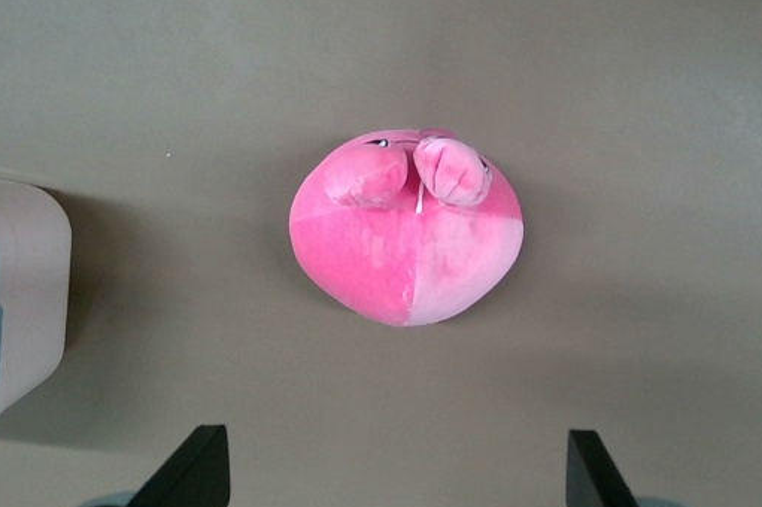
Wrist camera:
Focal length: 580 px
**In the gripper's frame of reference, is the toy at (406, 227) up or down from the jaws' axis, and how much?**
3.4 cm up

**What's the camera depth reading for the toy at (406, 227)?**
Roughly 41.6 cm

